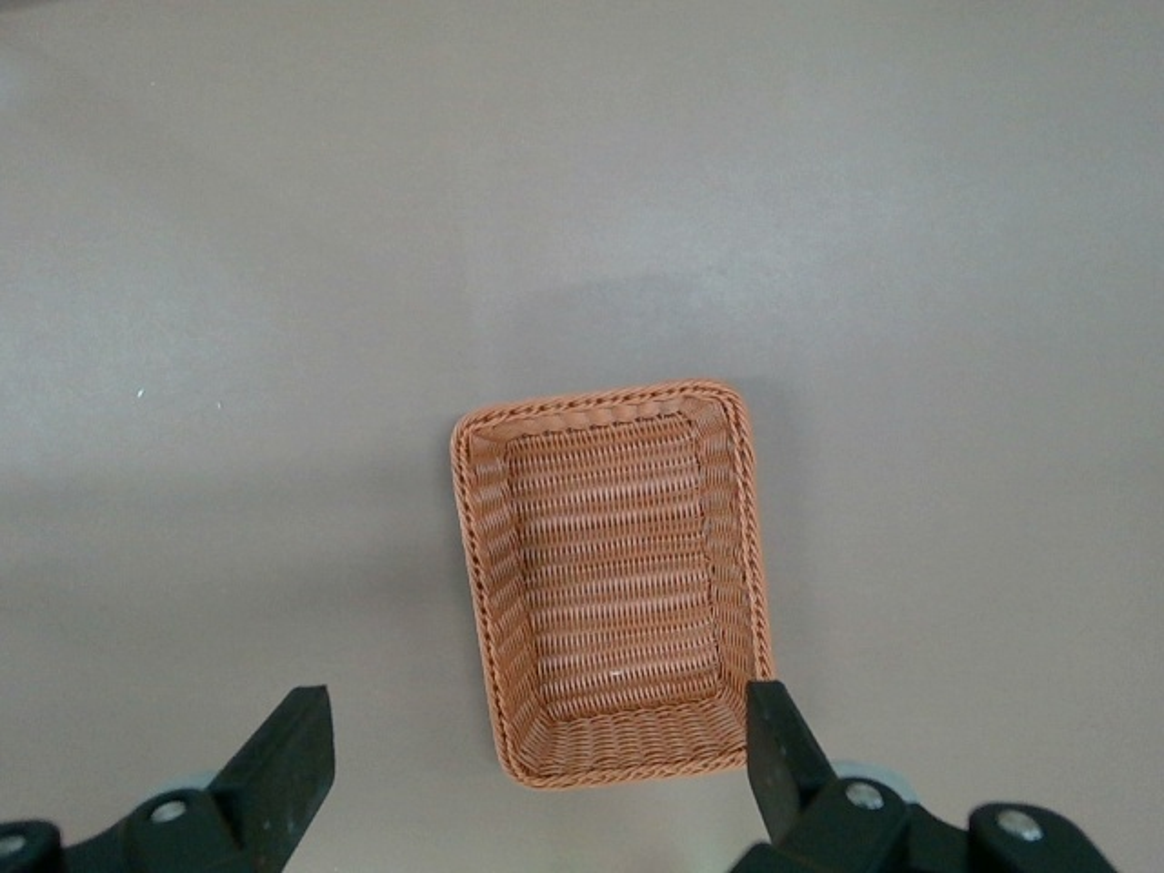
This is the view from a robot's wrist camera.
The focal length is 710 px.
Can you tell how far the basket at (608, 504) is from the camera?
Depth: 640 mm.
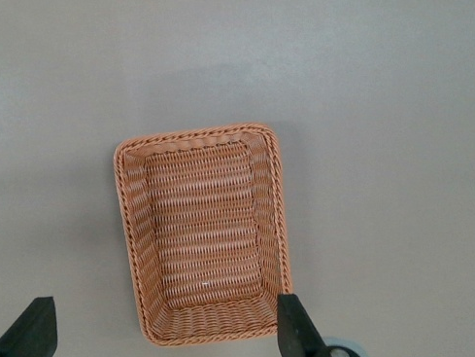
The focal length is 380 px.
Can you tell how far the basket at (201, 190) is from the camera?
Depth: 621 mm.
